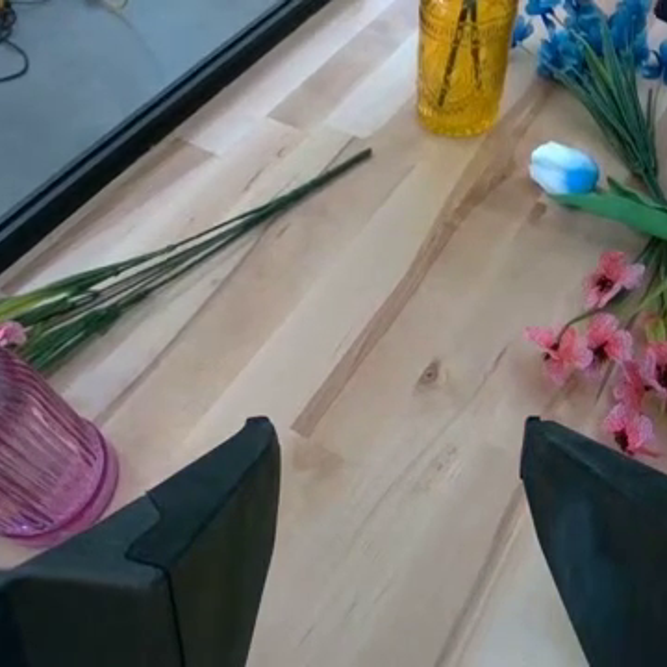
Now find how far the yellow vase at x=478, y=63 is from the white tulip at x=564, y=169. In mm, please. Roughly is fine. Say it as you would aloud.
ninety-six millimetres
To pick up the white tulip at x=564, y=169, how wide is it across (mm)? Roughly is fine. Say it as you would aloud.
forty-one millimetres
